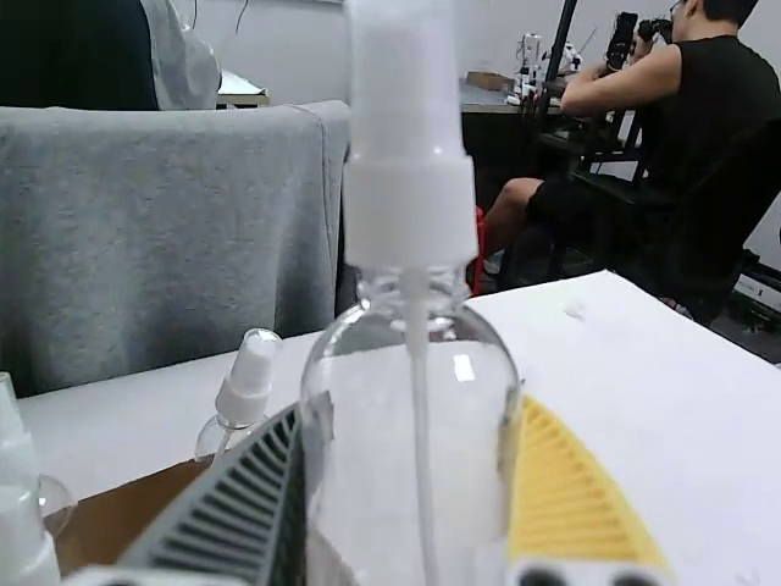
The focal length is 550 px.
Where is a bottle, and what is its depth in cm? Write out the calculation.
Position in the image: (242, 397)
Edge pixels: (220, 390), (263, 409)
Span in the image = √((263 − 220)² + (409 − 390)²) = 47 px
True span ≈ 2.4 cm
Distance = focal length × true span / span in the image = 550 × 2.4 / 47 = 28.1 cm
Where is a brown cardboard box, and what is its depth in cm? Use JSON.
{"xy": [110, 519], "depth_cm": 31.5}
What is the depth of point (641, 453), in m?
0.405
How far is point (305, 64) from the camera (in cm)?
235.9
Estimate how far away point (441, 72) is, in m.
0.080
